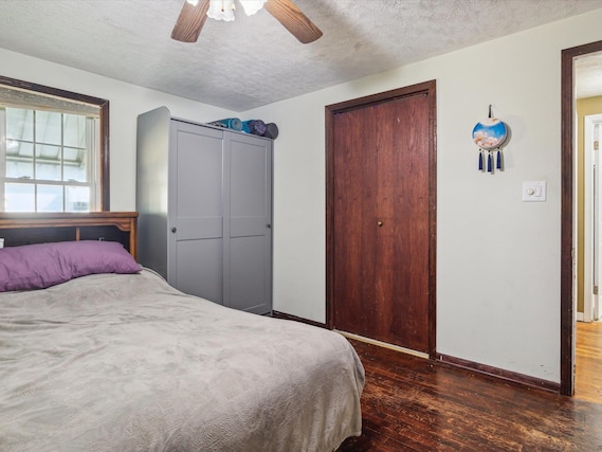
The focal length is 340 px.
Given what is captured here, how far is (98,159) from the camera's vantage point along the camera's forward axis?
10.2 ft

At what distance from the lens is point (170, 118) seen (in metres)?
2.99

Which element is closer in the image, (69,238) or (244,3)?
(244,3)

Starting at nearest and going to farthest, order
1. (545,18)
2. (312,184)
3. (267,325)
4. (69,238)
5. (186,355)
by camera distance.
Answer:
1. (186,355)
2. (267,325)
3. (545,18)
4. (69,238)
5. (312,184)

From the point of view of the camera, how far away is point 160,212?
308cm

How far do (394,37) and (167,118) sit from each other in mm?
1931

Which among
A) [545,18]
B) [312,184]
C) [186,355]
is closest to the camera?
[186,355]

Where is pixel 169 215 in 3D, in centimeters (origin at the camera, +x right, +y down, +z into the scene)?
(-115, -9, 304)

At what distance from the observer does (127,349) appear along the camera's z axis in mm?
1414

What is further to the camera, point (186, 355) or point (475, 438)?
point (475, 438)

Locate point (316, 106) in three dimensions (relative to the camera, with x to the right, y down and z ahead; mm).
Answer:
(164, -1219, 3501)

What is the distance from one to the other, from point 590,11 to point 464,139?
0.99m

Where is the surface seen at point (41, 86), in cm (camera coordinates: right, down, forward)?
(-206, -111, 279)

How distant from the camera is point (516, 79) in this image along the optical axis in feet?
7.71

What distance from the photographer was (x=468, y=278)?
258 centimetres

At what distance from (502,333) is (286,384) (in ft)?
6.21

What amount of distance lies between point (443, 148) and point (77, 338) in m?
2.64

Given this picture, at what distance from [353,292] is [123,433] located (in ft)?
8.40

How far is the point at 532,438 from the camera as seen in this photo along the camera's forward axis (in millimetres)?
1747

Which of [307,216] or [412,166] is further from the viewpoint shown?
[307,216]

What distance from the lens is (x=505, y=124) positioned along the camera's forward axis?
2.39m

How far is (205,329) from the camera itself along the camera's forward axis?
166 centimetres

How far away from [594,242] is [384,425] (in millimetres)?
3228
